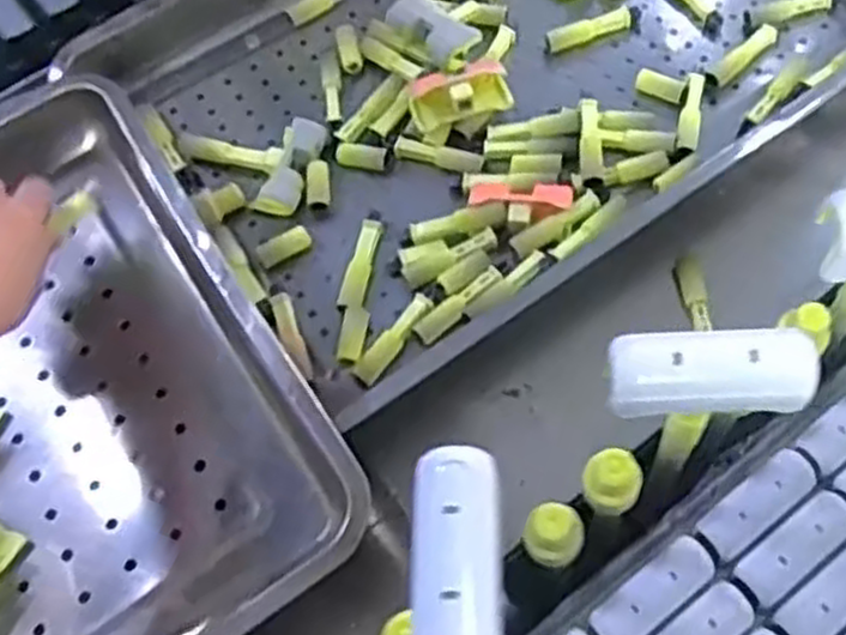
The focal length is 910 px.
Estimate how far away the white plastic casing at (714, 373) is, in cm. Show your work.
Edge pixels: (609, 377), (820, 369)
Actual size ≈ 8.0 cm
Size in the image = √((820 - 609)² + (377 - 369)²) = 211 px
Distance = focal length · actual size / size in the image = 910 · 8.0 / 211 = 34.5 cm
